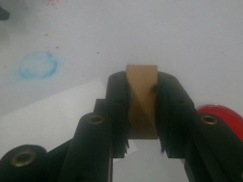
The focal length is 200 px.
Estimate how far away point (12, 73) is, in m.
0.25
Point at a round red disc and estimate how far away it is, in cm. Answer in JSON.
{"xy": [238, 126], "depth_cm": 21.7}
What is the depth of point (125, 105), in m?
0.08
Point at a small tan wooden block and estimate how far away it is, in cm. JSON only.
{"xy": [141, 99], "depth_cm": 9.8}
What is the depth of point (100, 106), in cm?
8.5
